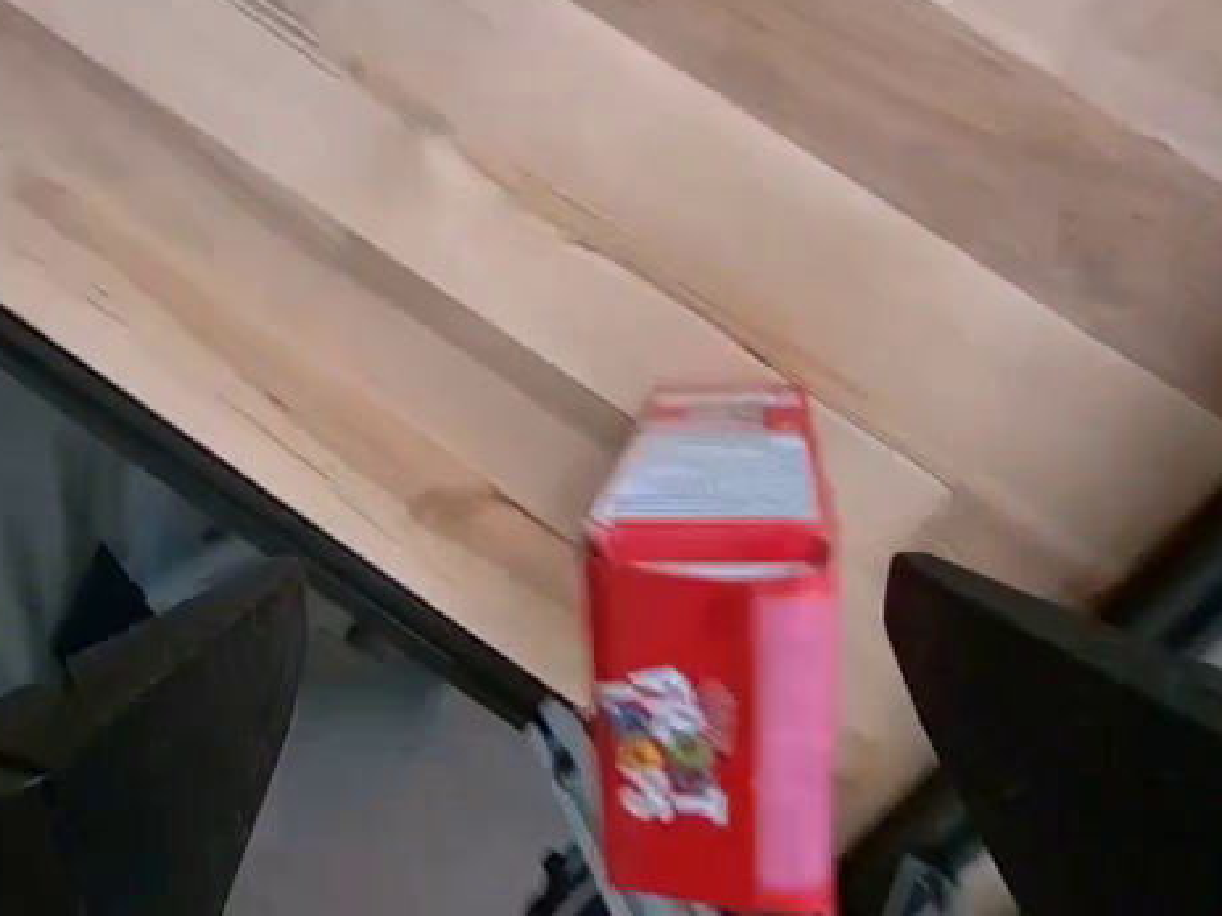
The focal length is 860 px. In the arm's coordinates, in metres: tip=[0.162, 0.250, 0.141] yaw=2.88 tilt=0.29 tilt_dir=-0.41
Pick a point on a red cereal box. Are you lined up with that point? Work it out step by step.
Red cereal box: pixel (711, 576)
Spot straight below the gripper: (714, 349)
Offset right in the picture ≈ 0.011 m
Offset up in the picture ≈ -0.013 m
Picture right, in the arm's axes = (cos(yaw), sin(yaw)) = (cos(2.88), sin(2.88)) = (-0.966, 0.259)
Picture up, in the arm's axes = (-sin(yaw), cos(yaw)) = (-0.259, -0.966)
Move = offset right × picture right + offset up × picture up = 0.011 × (-0.966, 0.259) + (-0.013) × (-0.259, -0.966) = (-0.007, 0.015) m
Goal = tip + move = (0.162, 0.250) + (-0.007, 0.015) = (0.155, 0.265) m
Length of the move = √((-0.007)² + 0.015²) = 0.017 m
Lined up (within 0.02 m)? 0.017 < 0.02, so yes
